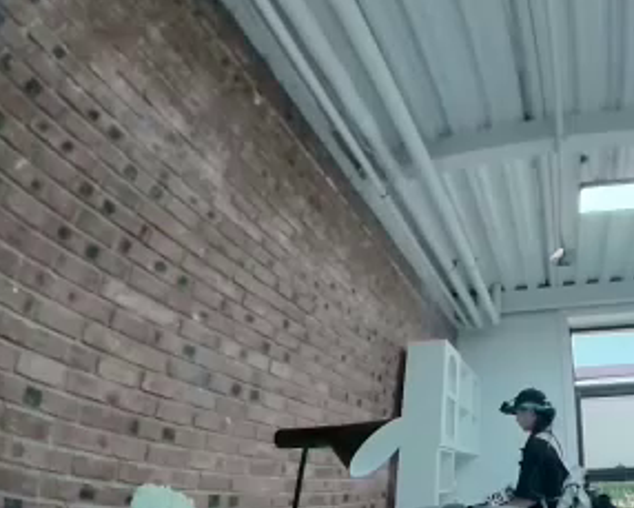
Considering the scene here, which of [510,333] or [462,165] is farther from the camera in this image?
[510,333]

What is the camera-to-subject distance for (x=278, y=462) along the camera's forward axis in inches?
43.52

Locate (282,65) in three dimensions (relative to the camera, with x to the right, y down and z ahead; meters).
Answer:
(-0.187, -0.808, 1.505)

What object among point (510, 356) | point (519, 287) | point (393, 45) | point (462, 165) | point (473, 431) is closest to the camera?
point (393, 45)

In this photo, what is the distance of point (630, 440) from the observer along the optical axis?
67.08 inches

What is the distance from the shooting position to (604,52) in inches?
45.76

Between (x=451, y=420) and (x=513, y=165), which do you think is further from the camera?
(x=513, y=165)

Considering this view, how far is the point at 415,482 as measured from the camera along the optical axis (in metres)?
1.471

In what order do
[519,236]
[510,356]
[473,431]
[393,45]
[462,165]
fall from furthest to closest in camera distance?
[510,356] > [519,236] > [473,431] > [462,165] > [393,45]

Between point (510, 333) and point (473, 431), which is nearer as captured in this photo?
point (473, 431)

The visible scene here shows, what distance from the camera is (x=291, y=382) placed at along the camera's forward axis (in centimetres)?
127.0

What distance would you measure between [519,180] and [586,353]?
191.1 cm

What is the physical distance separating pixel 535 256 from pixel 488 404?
4.619 ft

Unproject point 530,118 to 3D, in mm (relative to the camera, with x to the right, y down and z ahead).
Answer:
(1087, -821, 1604)

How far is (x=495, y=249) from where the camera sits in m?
2.520

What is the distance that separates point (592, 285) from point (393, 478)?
2535 mm

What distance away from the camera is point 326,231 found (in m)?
1.648

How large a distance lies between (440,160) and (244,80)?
1052 millimetres

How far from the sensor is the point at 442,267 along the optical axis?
235.4 centimetres

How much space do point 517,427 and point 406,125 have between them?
2466 mm

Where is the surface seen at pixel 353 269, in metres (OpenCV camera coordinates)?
(0.183, 0.077, 1.772)

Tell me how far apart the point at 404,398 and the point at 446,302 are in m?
1.227

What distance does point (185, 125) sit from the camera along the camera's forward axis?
112.4 cm
